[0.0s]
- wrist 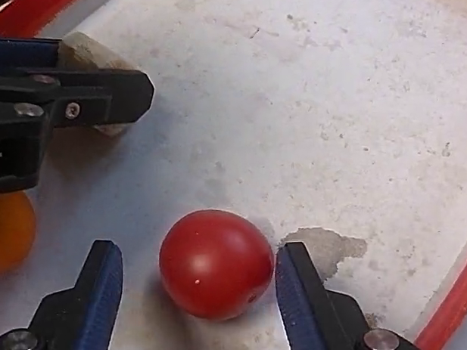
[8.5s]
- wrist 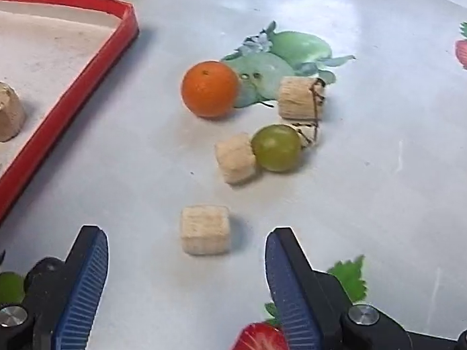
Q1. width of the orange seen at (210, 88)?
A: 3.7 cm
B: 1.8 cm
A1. A

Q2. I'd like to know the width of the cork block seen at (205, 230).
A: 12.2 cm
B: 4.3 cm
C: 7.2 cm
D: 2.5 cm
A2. D

